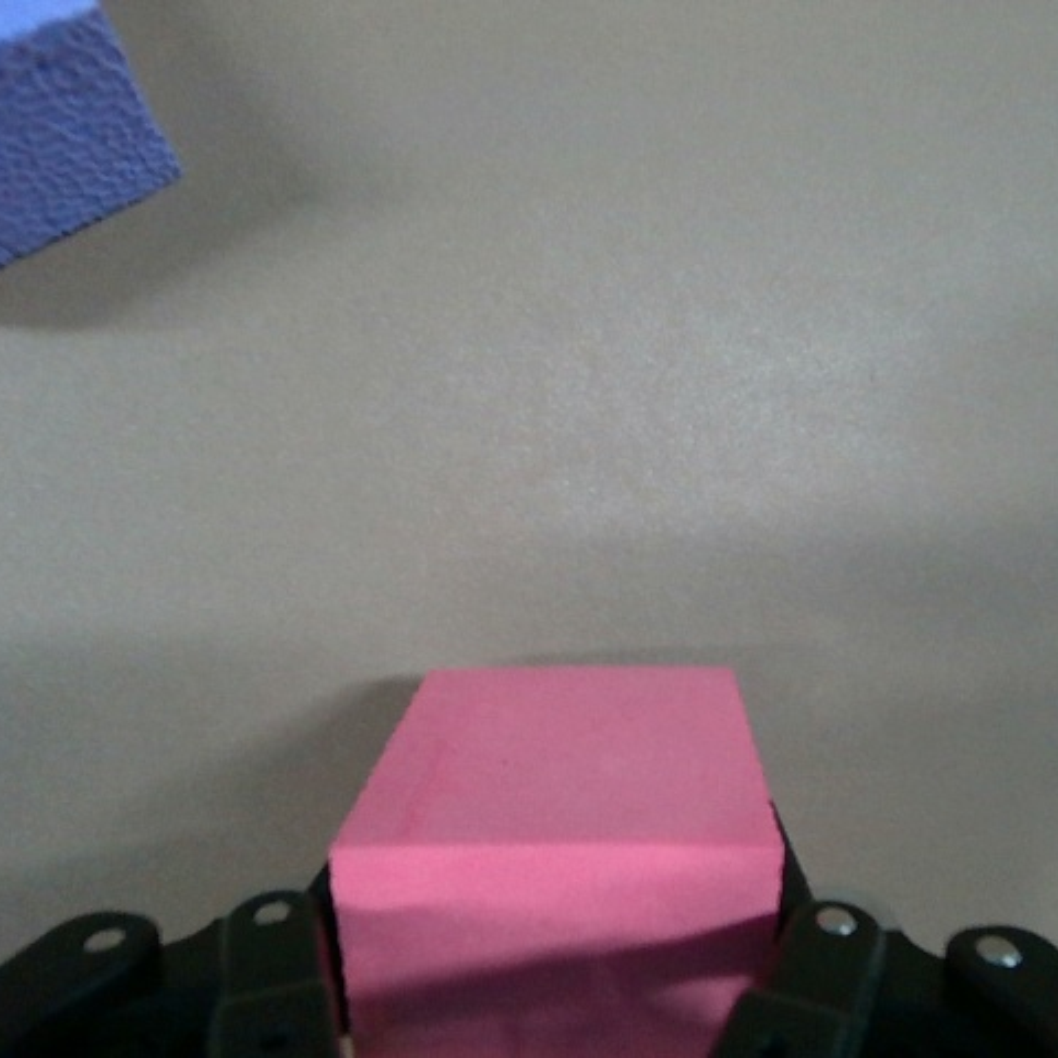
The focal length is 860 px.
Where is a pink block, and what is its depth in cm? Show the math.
Pixel: (560, 847)
Edges: (331, 862), (781, 862)
Span in the image = 781 − 331 = 450 px
Actual span ≈ 5.9 cm
Depth = focal length × actual span / span in the image = 860 × 5.9 / 450 = 11.3 cm
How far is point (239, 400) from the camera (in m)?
0.182
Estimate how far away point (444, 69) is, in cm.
19.4
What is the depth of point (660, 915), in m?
0.112
